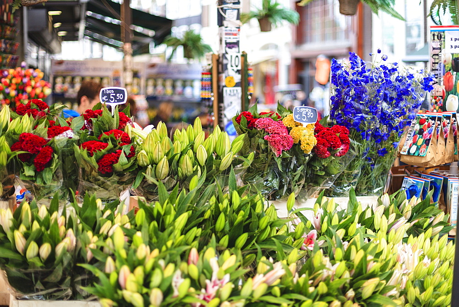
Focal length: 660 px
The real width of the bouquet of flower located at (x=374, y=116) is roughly 0.30 m.
